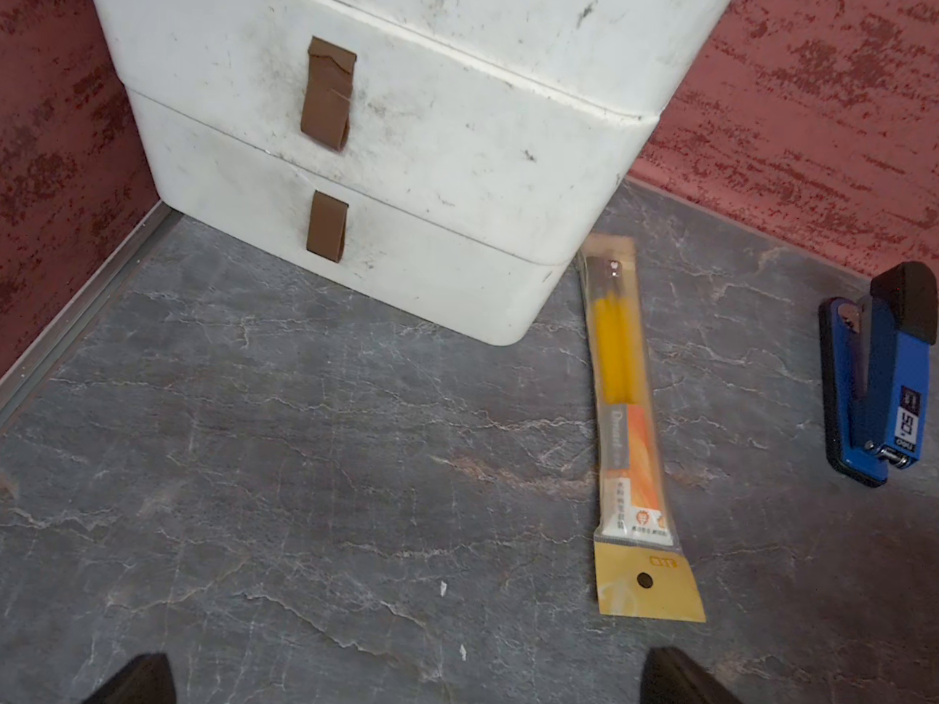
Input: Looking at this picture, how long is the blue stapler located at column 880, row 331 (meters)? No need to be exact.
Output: 0.14 m
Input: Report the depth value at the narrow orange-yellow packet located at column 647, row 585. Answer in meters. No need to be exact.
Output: 0.26 m
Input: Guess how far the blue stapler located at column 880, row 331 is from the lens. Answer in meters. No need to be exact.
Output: 0.34 m
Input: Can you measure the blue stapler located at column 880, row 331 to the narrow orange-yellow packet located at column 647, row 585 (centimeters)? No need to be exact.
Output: 26 cm
